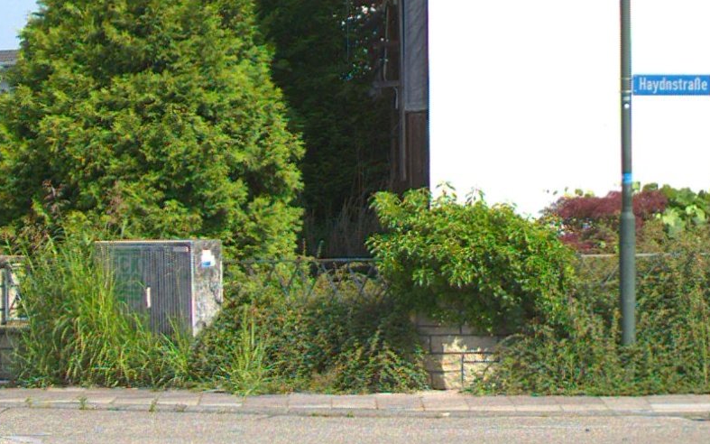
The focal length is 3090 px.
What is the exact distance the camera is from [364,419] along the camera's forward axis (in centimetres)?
2070

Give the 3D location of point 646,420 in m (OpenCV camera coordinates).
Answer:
(1.86, 1.26, 19.81)

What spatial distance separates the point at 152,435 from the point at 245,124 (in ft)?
34.0

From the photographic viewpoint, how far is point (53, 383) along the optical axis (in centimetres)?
2395

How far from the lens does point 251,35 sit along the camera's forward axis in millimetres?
29698

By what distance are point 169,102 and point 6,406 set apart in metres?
7.20

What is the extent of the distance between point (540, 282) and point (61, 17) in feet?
51.7

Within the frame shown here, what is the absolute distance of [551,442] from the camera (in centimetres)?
1835

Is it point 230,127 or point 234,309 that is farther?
point 230,127

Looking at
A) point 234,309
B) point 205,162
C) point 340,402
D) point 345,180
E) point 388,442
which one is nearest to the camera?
point 388,442

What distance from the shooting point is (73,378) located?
2390 centimetres

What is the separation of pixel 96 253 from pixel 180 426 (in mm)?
4381

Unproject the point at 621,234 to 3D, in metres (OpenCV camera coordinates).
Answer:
(2.14, 0.09, 24.96)

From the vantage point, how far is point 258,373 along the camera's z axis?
2269 cm

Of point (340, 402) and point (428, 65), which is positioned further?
point (428, 65)

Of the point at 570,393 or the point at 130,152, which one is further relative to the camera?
the point at 130,152

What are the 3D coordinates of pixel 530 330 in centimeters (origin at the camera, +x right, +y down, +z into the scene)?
(123, 76, 2187)

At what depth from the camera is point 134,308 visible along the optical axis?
23747 mm

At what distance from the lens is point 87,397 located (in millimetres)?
22835

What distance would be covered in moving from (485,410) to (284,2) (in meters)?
14.7

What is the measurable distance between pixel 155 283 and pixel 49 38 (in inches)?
273

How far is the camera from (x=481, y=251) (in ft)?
71.1

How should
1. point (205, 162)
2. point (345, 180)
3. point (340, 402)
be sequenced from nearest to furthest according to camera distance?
point (340, 402), point (205, 162), point (345, 180)
